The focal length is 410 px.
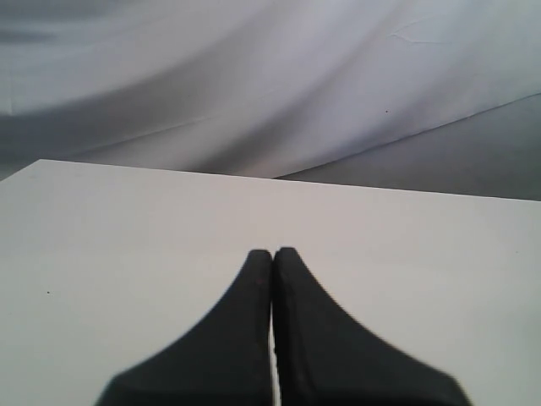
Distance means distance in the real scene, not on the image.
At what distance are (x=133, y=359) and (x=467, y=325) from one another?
12.35 inches

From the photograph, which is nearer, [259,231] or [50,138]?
[259,231]

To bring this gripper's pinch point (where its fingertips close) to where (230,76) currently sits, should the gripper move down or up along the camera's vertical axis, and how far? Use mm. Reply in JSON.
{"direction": "up", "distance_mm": 262}

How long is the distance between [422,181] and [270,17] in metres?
0.511

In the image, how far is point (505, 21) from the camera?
2.721 feet

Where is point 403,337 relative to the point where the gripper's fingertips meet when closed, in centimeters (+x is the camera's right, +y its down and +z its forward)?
(12.4, 11.1, 27.1)

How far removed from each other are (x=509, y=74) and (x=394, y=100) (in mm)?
233

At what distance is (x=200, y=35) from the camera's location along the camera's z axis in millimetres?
867

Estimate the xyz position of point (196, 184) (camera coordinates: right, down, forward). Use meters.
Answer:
(-0.120, 0.001, 0.686)

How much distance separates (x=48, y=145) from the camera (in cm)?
98.4

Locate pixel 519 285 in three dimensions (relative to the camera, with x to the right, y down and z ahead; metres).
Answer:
(0.283, 0.114, 0.474)

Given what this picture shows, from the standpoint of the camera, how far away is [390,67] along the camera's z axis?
0.866 metres

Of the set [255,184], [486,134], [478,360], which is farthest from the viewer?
[486,134]

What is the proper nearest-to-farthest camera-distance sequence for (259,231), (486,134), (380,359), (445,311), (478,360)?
1. (380,359)
2. (478,360)
3. (445,311)
4. (259,231)
5. (486,134)

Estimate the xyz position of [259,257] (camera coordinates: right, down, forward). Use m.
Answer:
(-0.002, 0.019, 0.109)

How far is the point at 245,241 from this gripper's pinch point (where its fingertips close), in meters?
0.415

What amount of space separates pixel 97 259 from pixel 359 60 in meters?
0.641

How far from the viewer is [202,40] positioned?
2.849ft

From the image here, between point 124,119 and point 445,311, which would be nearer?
point 445,311

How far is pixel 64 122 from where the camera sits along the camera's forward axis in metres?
0.956

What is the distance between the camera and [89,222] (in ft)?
1.826

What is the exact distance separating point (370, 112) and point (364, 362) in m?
0.890

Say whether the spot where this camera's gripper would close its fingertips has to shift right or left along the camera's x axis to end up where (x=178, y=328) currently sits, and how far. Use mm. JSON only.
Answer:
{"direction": "left", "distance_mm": 85}

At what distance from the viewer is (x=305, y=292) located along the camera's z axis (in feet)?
0.293

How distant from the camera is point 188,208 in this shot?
606mm

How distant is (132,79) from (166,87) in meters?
0.075

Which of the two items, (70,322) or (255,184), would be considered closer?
(70,322)
